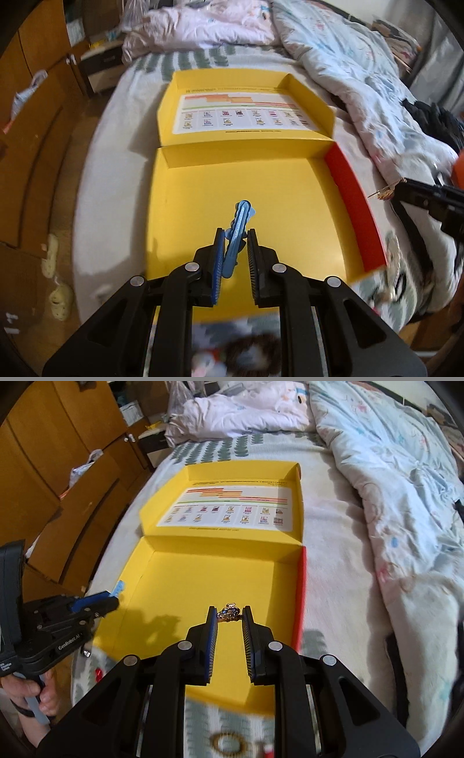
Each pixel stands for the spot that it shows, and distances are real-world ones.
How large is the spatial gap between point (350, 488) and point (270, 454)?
286 millimetres

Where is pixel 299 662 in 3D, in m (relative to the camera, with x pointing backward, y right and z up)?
(-0.065, 0.030, -0.041)

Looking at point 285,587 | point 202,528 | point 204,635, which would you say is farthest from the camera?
point 202,528

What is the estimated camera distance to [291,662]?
0.213 feet

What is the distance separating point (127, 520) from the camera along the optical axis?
482 mm

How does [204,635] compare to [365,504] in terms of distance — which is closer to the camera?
[204,635]

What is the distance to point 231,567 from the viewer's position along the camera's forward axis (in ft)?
1.078

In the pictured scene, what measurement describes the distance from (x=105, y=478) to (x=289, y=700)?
124.8 cm

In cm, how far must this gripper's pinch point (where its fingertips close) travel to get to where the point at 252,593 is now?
16.8

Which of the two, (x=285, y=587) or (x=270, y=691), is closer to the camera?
(x=270, y=691)

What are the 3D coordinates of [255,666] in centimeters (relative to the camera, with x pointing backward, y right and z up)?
(-7.0, 1.1, -4.3)

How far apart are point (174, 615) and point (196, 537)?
0.147 m

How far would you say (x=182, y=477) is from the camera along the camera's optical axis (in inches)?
17.95

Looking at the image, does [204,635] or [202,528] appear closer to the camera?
[204,635]

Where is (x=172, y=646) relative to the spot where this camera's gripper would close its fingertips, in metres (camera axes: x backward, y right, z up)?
(0.053, -0.028, -0.001)

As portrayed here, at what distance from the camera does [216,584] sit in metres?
0.315

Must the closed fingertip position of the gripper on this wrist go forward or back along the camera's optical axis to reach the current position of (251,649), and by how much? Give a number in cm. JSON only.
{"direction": "back", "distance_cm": 5.0}

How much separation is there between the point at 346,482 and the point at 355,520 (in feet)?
0.532

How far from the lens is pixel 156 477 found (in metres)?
0.571

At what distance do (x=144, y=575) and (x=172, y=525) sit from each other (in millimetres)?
125

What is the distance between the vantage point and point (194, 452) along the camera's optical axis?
1.998 ft

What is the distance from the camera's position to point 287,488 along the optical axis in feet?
1.275

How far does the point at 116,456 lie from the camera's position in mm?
984

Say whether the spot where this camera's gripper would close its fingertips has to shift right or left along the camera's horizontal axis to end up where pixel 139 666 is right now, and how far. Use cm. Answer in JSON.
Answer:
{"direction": "left", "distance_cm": 4.0}

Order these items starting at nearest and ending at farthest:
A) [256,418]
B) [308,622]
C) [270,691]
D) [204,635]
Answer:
[204,635] < [270,691] < [308,622] < [256,418]

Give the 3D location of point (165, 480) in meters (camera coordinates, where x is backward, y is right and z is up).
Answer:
(-0.529, -0.216, 0.293)

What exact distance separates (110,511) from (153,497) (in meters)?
0.881
